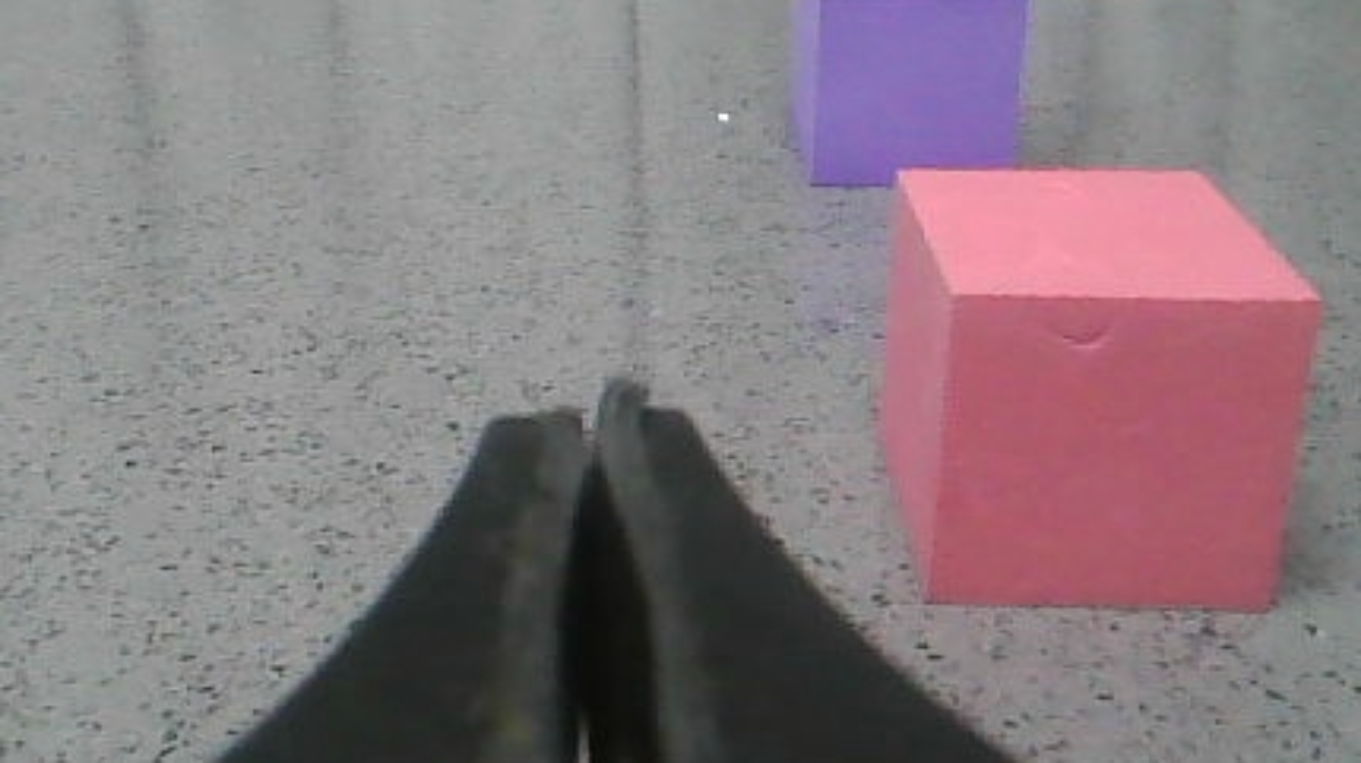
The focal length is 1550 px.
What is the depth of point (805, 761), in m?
0.071
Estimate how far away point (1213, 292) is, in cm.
25.6
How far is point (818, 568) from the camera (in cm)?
28.8
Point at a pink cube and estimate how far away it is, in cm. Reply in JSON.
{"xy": [1093, 384], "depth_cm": 26.1}
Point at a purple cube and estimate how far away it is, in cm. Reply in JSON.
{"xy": [906, 64], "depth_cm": 45.5}
